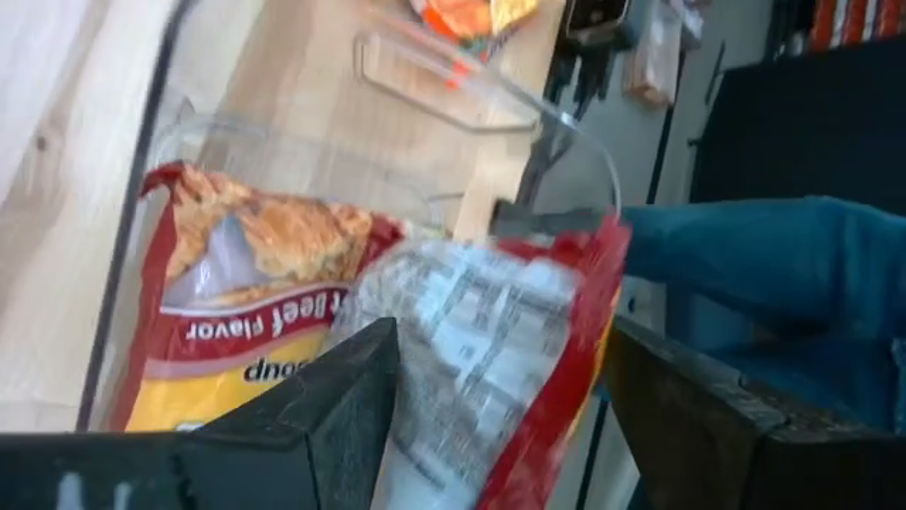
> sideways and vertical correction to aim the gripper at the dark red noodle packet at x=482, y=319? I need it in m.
Shift 0.005 m left and 0.010 m up.
